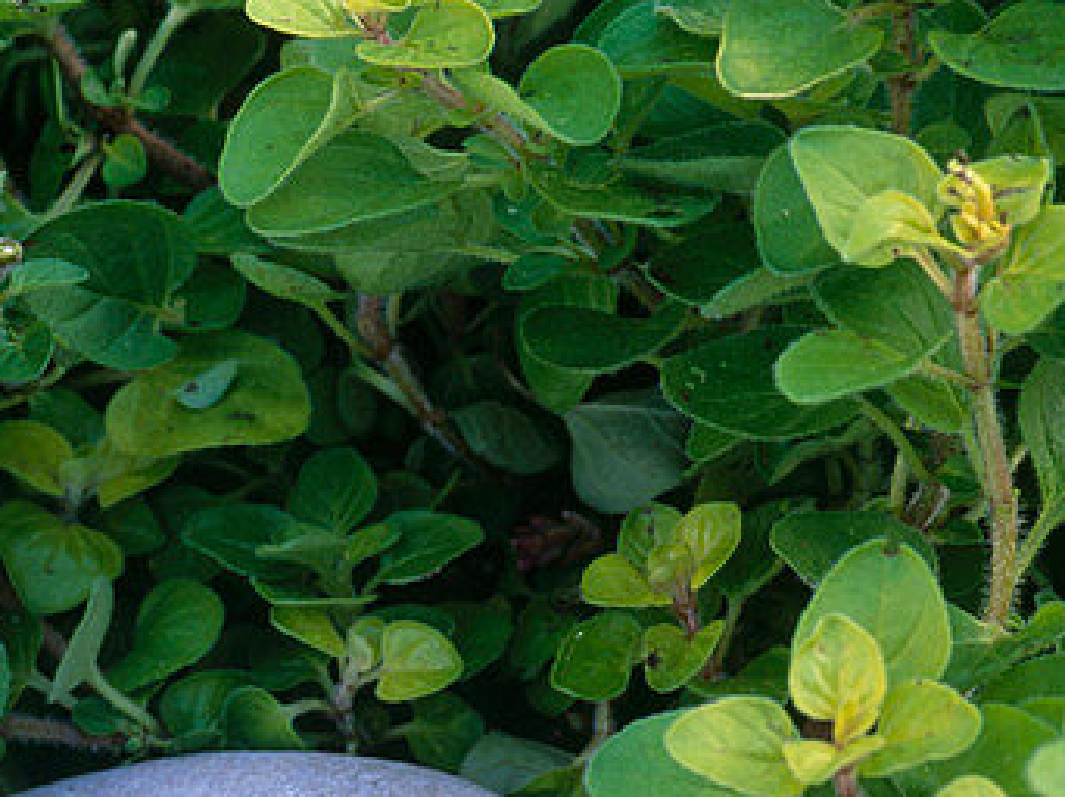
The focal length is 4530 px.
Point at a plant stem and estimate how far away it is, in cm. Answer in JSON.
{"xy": [988, 452], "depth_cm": 44.2}
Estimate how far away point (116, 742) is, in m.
0.533
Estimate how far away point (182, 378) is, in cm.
51.7
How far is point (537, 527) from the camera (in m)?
0.528
